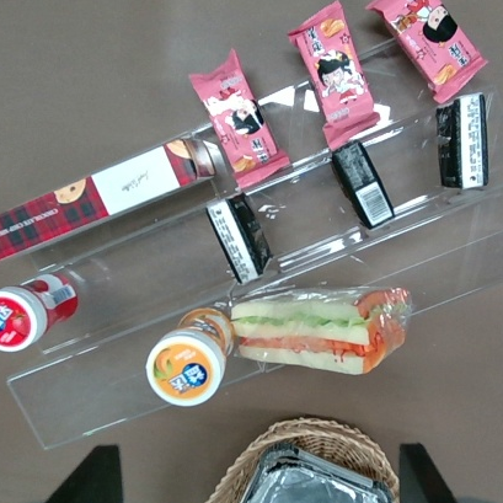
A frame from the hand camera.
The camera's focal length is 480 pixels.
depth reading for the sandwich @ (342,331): 31.5 cm
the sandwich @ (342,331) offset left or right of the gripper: Right 4.1 cm
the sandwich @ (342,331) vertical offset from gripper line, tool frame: Up 0.3 cm
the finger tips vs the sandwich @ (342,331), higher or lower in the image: Lower
